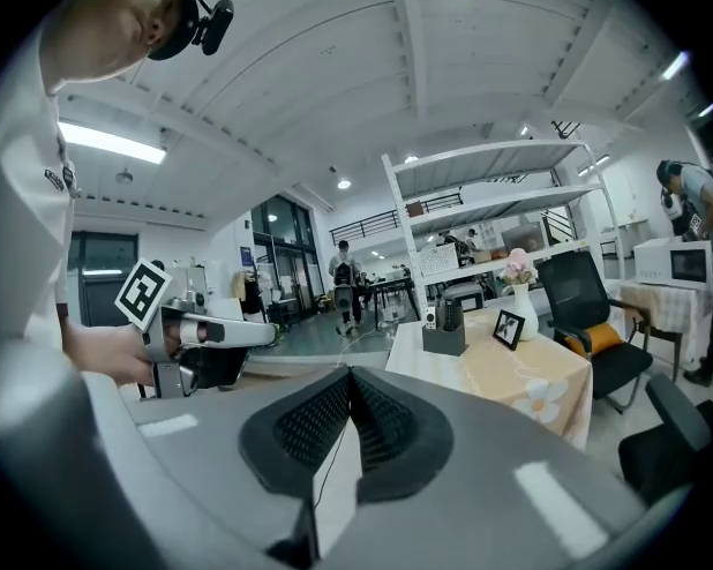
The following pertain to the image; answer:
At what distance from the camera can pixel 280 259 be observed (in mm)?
4920

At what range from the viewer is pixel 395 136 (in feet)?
5.667

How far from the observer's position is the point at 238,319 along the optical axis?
2567 millimetres

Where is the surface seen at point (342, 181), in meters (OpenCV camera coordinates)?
(-0.500, -3.675, 5.660)

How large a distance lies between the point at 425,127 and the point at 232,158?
91.31 inches

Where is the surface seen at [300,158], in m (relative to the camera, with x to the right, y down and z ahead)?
(-0.718, -1.640, 1.908)

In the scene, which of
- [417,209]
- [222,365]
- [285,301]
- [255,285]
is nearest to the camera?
[222,365]

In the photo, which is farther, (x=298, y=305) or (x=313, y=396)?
(x=298, y=305)

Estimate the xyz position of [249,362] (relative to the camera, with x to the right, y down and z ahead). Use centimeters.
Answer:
(-174.6, 129.0, 247.1)

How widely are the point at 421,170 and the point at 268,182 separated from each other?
205.3 cm

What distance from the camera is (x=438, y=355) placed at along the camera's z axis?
0.602 meters

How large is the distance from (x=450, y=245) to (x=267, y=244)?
183.69 inches

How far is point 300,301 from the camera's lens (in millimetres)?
5228

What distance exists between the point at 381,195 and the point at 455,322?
6.738 m

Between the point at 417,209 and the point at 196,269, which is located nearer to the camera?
the point at 417,209

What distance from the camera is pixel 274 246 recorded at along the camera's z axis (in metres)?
4.692

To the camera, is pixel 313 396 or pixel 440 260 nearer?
pixel 313 396

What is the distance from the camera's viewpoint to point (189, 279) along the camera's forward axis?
6.371 feet

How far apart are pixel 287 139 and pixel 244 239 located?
2636 millimetres

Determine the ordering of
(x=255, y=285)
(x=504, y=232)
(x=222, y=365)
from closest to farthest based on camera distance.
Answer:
1. (x=222, y=365)
2. (x=504, y=232)
3. (x=255, y=285)

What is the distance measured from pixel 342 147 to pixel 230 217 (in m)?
2.265

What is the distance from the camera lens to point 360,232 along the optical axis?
267.72 inches

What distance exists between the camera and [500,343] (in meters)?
0.528
